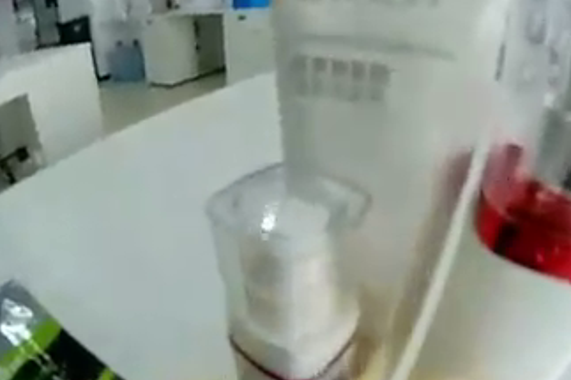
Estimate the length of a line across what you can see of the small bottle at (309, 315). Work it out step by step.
Actual size ≈ 3.2 cm
Opposite edges: (229, 311), (358, 319)
Size in pixels = √((358 - 229)² + (319 - 311)²) = 129 px
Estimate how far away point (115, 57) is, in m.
3.657
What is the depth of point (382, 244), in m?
0.085
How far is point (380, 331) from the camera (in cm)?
9.9
